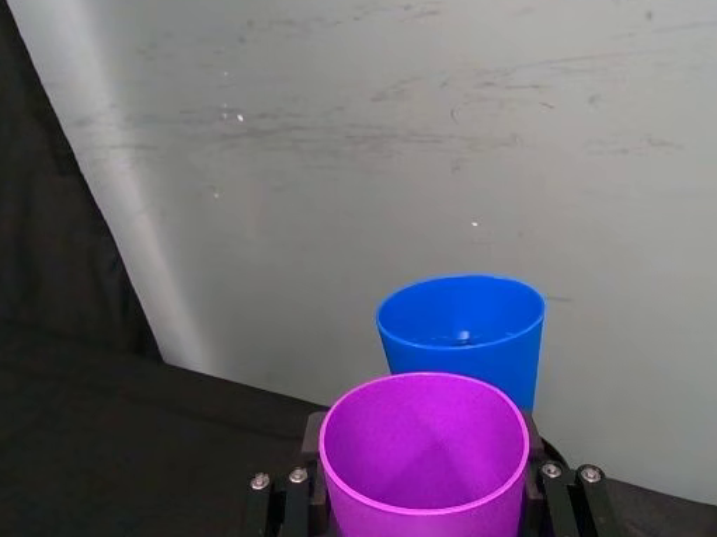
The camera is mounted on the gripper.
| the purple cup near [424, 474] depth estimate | 15.2 centimetres. |
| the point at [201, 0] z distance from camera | 68.1 centimetres. |
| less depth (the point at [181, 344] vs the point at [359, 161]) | The point at [359, 161]. |
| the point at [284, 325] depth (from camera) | 88.2 centimetres. |
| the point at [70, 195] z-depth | 81.5 centimetres. |
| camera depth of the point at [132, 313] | 89.7 centimetres. |
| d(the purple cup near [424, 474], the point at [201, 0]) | 69.2 centimetres. |
